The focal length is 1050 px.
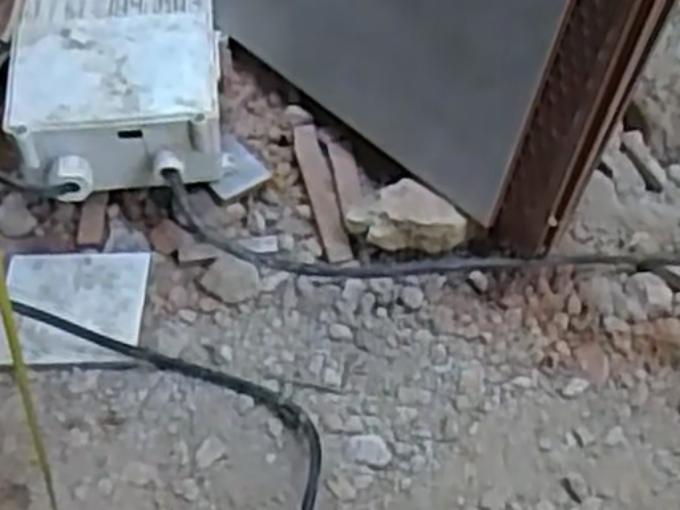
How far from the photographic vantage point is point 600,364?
657mm

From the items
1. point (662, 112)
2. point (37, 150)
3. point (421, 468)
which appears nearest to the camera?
point (421, 468)

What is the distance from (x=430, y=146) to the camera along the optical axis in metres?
0.738

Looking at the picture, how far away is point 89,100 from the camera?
67.5 centimetres

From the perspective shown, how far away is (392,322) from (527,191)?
120 millimetres

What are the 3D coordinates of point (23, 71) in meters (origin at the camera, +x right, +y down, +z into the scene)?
(-0.208, -0.121, 0.701)

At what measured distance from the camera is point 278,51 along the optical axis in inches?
32.40

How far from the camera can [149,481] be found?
2.031 feet

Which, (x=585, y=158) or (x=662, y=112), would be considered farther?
(x=662, y=112)

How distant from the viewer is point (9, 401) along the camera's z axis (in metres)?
0.651

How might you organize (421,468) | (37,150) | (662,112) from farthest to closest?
(662,112) → (37,150) → (421,468)

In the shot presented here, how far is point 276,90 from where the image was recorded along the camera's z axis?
782 millimetres

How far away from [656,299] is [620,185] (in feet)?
0.311

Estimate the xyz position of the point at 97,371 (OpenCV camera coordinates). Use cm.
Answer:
(-14.8, 7.1, 65.7)

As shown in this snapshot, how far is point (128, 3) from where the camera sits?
738 millimetres

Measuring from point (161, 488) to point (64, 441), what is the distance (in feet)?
0.222

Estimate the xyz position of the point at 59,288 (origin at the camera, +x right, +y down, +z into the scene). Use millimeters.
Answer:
(-180, 21, 690)

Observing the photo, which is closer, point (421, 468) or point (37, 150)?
point (421, 468)

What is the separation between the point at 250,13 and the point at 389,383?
0.333 meters

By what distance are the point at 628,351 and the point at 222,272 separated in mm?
266

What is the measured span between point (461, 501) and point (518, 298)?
0.485 ft

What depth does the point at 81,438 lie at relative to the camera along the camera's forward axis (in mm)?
638
